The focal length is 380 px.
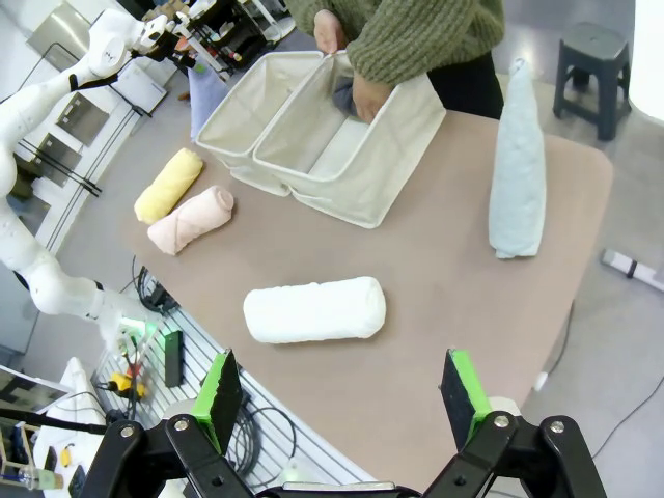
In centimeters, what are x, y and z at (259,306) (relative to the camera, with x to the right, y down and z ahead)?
(-11.7, 7.5, 56.1)

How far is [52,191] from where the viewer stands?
3.31 m

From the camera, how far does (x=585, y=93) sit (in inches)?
57.23

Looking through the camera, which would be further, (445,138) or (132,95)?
(132,95)

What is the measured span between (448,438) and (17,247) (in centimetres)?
95.9

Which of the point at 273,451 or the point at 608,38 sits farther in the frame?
the point at 608,38

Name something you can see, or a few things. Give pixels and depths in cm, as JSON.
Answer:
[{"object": "white roll", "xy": [313, 309], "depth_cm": 52.3}]

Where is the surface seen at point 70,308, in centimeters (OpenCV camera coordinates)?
(-69.9, 13.5, 80.9)

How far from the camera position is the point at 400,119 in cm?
56.2

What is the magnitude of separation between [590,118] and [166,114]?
3.65 meters

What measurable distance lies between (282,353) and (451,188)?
0.39 metres

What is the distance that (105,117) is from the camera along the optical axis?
3.50 metres

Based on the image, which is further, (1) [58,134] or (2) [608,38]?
(1) [58,134]

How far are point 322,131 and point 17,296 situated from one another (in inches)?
162.77

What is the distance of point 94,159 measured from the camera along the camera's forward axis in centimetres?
357.8

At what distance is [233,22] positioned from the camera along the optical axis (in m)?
2.78

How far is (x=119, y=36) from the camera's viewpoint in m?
0.70

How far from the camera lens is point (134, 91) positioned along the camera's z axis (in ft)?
11.45
